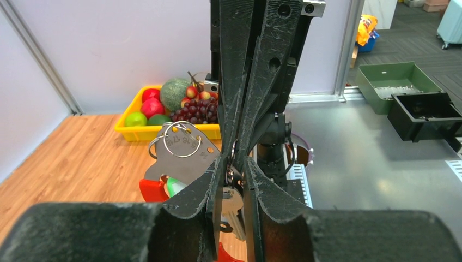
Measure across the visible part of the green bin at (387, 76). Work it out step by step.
Actual size ≈ 21.5 cm
Edges: (363, 94), (420, 69)
Size in pixels = √((420 - 363)² + (94 - 69)²) = 62 px
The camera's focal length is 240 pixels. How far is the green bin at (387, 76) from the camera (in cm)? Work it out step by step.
Distance = focal length · actual size / size in pixels = 240 · 21.5 / 62 = 83.2 cm
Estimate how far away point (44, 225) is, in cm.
3.1
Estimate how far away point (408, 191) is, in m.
0.518
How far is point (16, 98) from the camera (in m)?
0.724
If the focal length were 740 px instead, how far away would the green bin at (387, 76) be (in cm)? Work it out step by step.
Distance = focal length · actual size / size in pixels = 740 · 21.5 / 62 = 256.6 cm
